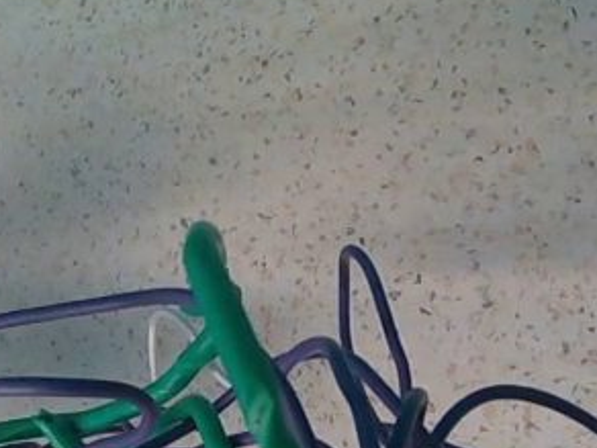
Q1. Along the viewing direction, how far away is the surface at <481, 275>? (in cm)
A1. 22.9 cm.

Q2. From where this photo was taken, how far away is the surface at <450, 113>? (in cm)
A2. 24.0 cm.

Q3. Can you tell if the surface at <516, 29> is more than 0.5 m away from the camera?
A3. No.

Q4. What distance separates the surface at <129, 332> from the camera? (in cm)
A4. 32.2 cm.

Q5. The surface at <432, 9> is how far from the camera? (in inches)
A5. 9.7 in.

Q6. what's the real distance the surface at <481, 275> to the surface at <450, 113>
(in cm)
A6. 5.0 cm.

